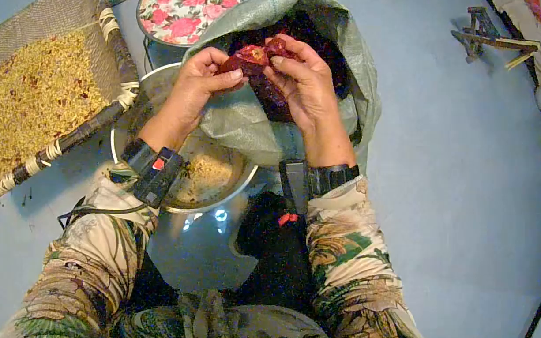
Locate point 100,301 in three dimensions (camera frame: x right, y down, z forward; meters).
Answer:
(-0.172, 0.139, 0.216)

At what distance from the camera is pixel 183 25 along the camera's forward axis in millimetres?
579

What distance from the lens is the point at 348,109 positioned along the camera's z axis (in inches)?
22.53

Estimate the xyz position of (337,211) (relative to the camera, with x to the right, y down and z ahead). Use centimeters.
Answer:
(8.5, 5.3, 33.1)

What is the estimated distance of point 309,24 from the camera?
47.1 centimetres

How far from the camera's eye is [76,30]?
0.462 m

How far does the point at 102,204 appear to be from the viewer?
0.902ft

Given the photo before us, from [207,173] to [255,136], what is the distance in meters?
0.397

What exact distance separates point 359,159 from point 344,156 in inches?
20.72

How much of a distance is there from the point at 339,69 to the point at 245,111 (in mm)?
226

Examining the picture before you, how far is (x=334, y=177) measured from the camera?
13.20 inches

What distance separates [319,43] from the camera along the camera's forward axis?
0.506 meters

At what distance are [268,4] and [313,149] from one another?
275 mm

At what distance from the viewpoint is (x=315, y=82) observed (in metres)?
0.317

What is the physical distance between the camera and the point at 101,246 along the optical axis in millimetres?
257

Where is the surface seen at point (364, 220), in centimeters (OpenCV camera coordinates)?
(12.0, 6.5, 32.7)
